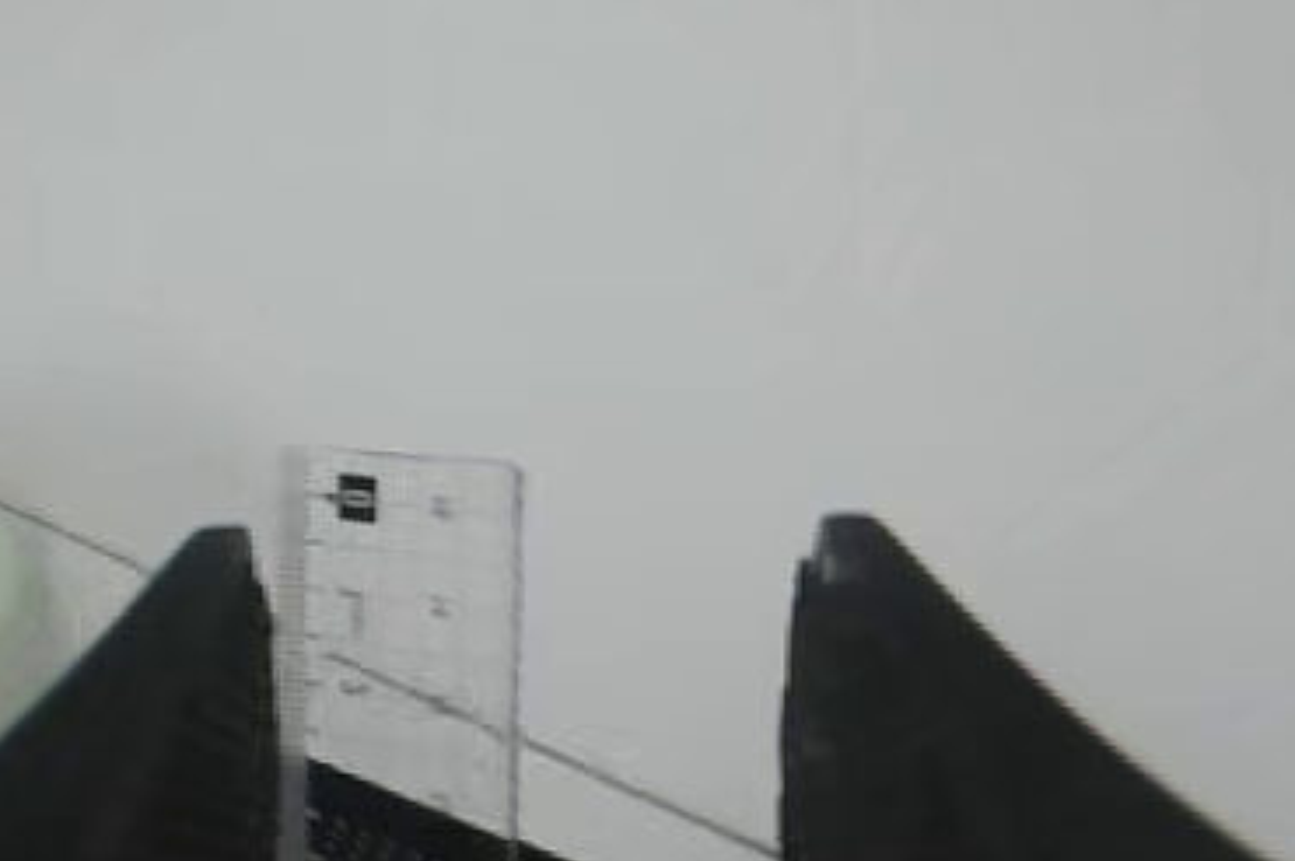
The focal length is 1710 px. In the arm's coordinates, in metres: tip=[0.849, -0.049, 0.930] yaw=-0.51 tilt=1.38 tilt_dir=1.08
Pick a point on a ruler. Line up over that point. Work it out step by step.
Ruler: at (407, 736)
Spot straight below the gripper: below the image
Error right in the image: about -0.018 m
Error up in the image: about 0.031 m
Image right, in the arm's axes = (cos(yaw), sin(yaw)) = (cos(-0.51), sin(-0.51)) = (0.873, -0.488)
Image up, in the arm's axes = (-sin(yaw), cos(yaw)) = (0.488, 0.873)
Move = error right * image right + error up * image up = -0.018 * (0.873, -0.488) + 0.031 * (0.488, 0.873) = (-0.001, 0.036) m
Goal = tip + move = (0.849, -0.049) + (-0.001, 0.036) = (0.848, -0.013) m
Distance to move = sqrt((-0.001)^2 + 0.036^2) = 0.036 m
Lined up already (within 0.02 m)? 0.036 >= 0.02, so no
